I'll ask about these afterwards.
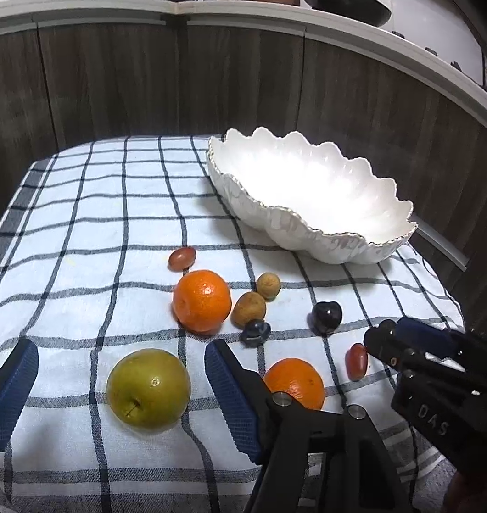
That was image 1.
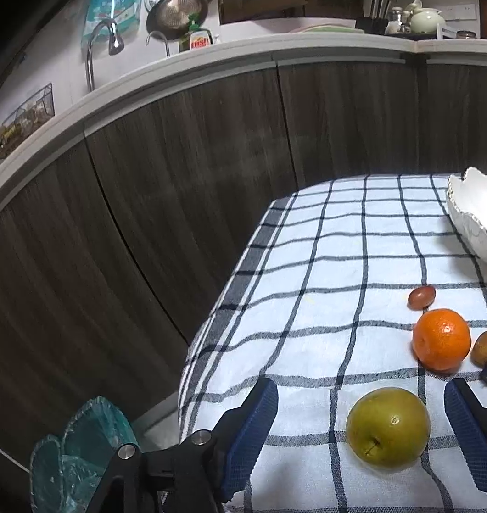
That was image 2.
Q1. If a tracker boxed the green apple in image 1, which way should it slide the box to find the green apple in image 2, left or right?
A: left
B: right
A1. B

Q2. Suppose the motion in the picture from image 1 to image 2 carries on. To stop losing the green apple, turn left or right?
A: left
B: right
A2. B

